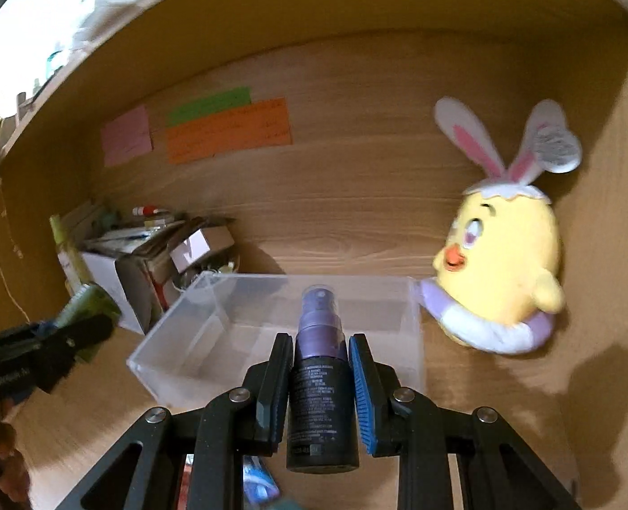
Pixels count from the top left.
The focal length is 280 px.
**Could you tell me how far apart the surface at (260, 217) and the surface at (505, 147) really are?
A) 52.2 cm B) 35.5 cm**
B

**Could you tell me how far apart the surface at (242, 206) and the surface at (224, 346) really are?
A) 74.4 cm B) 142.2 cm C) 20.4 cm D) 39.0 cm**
C

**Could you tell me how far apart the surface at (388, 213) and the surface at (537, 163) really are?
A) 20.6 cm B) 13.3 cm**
A

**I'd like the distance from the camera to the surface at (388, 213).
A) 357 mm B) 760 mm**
A

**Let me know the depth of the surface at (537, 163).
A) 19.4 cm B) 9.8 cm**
A

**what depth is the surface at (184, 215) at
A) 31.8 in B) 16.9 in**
B

